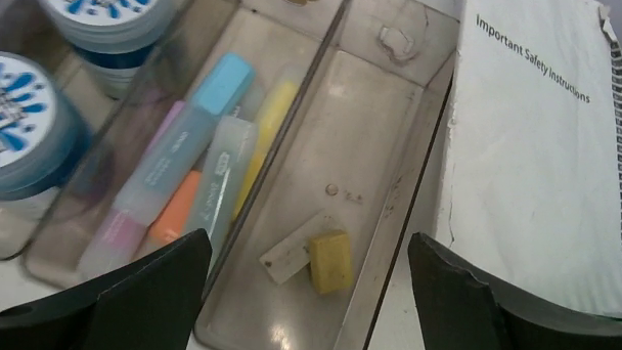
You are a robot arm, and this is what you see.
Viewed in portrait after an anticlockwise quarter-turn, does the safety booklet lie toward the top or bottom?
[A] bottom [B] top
[B]

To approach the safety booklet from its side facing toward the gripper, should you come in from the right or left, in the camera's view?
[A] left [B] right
[A]

